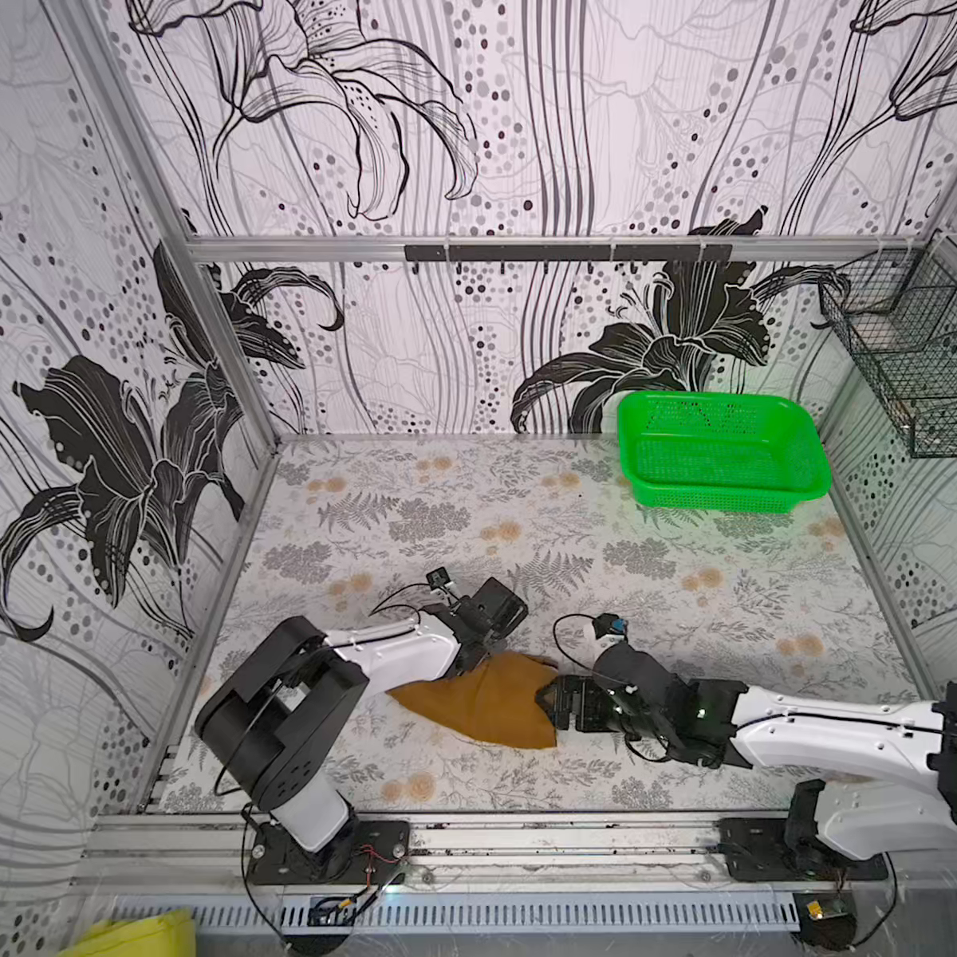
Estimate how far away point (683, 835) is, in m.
0.769
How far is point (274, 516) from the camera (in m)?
1.112
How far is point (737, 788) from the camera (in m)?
0.803
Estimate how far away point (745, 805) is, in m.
0.790
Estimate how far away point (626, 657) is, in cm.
64.3
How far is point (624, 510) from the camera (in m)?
1.116
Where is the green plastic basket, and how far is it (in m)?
(707, 450), 1.214 m
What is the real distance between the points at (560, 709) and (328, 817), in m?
0.284
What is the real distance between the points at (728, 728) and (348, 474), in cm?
85.8
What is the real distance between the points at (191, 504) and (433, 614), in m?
0.577
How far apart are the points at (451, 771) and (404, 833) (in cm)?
9.6
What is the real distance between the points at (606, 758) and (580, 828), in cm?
9.5
